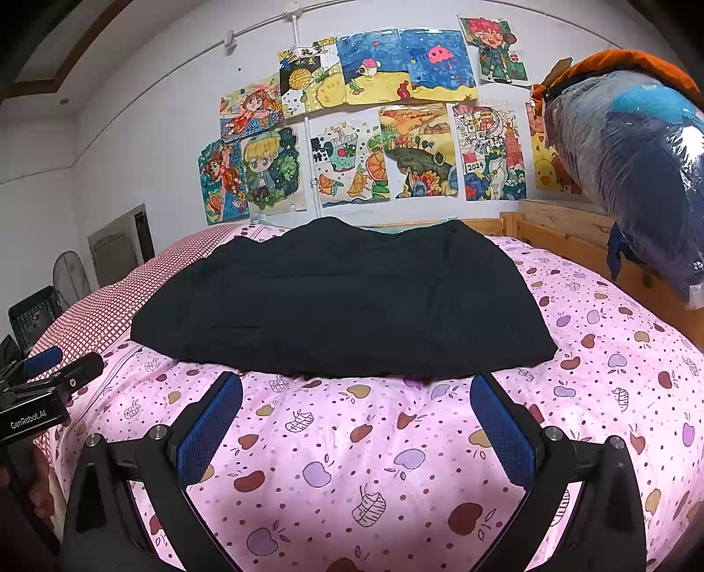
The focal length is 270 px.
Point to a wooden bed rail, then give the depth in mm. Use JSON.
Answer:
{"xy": [561, 236], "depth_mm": 523}

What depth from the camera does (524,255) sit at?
42.1 cm

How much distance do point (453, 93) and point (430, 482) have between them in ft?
3.549

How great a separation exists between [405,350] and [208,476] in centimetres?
18.1

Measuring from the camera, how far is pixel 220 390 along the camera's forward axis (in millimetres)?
92

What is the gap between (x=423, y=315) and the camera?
23.6 centimetres

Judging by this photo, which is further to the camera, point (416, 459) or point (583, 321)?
point (583, 321)

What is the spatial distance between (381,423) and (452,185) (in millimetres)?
914

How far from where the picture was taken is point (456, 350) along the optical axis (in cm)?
21.3

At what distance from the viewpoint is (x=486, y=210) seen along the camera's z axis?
2.880 ft

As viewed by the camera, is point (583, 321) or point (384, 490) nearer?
point (384, 490)

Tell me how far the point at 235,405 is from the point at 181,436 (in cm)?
3.9

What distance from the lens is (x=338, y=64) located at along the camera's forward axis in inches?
29.47

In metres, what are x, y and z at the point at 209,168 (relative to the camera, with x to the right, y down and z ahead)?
(-0.646, -0.574, 0.993)

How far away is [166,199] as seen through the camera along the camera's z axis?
3.574 feet

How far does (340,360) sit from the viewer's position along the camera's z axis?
0.237 m

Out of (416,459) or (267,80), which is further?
(267,80)

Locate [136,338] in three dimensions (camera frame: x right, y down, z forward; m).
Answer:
(-0.316, 0.060, 0.299)
